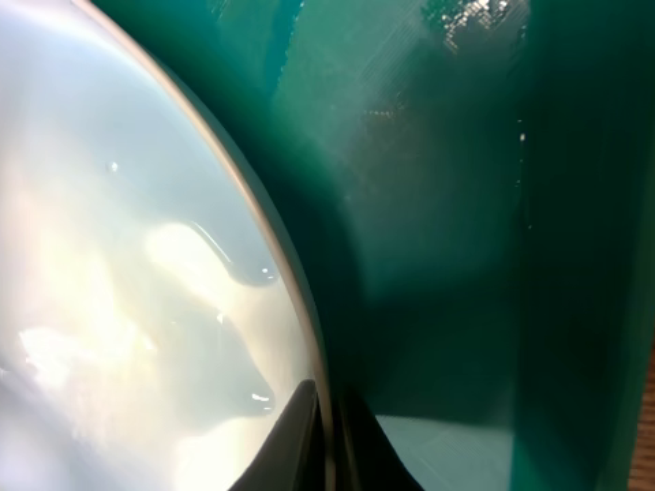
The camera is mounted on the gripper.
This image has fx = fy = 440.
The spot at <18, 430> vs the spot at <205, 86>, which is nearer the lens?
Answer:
spot at <205, 86>
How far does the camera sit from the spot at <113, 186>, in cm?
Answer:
10.2
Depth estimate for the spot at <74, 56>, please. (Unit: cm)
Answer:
9.5
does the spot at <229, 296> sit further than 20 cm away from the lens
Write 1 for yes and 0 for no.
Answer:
0
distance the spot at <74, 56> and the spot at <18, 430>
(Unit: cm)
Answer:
12.1
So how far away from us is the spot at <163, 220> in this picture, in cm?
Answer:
9.8
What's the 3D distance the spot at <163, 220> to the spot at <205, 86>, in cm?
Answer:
3.0
